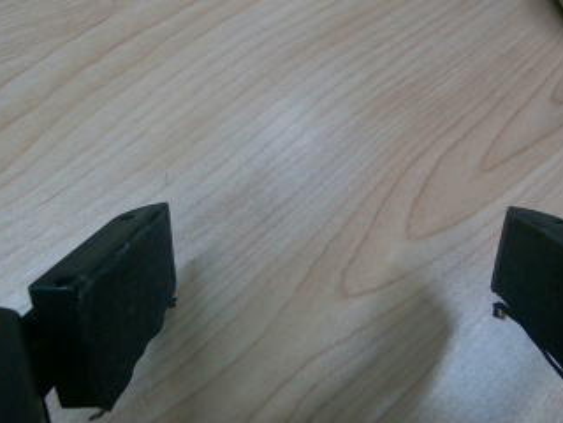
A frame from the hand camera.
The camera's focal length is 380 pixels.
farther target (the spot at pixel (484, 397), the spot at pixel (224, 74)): spot at pixel (224, 74)
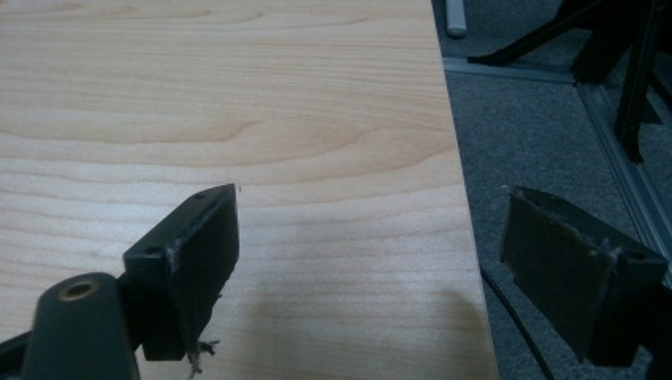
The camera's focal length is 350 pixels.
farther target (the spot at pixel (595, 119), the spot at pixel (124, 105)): spot at pixel (595, 119)
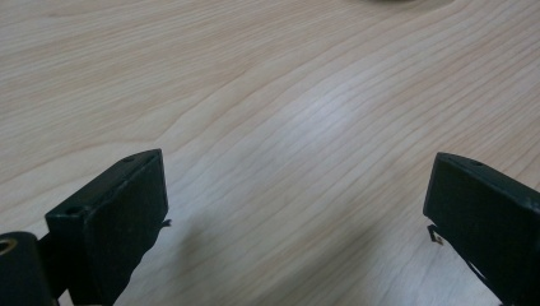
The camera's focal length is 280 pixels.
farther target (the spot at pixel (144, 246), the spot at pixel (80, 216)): spot at pixel (144, 246)
